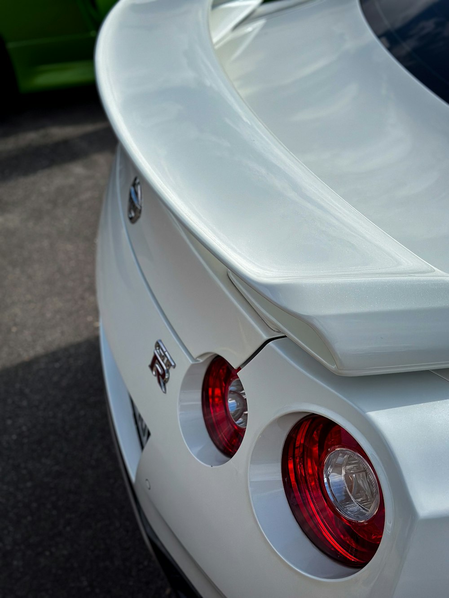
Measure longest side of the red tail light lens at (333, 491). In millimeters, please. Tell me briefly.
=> Looks like 175 millimeters.
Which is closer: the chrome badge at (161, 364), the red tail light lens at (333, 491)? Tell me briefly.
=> The red tail light lens, it seems.
